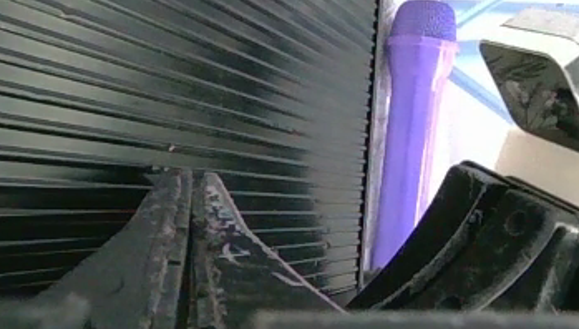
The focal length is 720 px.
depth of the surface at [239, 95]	17 centimetres
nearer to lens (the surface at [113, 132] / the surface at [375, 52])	the surface at [113, 132]
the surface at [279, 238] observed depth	21 centimetres
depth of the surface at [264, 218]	20 centimetres
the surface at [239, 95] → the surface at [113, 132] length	5 centimetres
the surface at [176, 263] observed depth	10 centimetres
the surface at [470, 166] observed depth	27 centimetres
